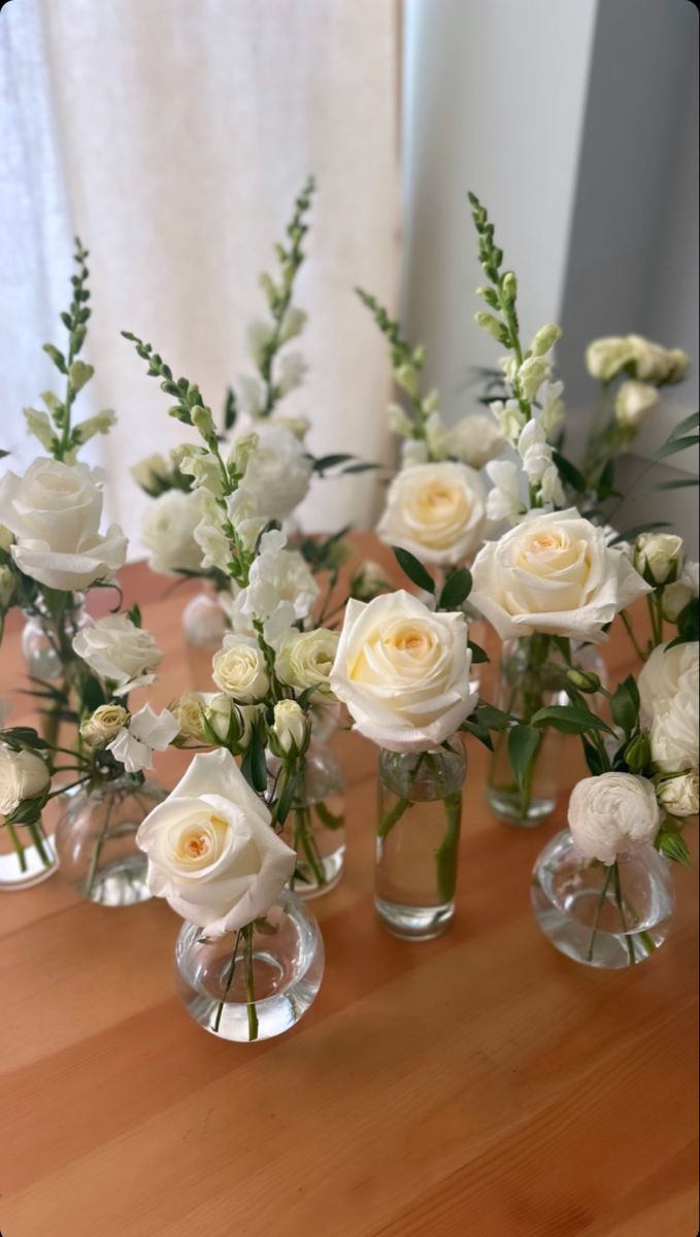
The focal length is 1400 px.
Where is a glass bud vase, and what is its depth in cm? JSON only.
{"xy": [420, 839], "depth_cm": 80.6}
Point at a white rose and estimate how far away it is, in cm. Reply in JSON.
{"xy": [215, 848], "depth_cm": 66.2}
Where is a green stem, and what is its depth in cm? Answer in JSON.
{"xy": [450, 849], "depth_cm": 81.2}
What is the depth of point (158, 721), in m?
0.705
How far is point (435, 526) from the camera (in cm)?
86.7
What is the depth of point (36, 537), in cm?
72.6
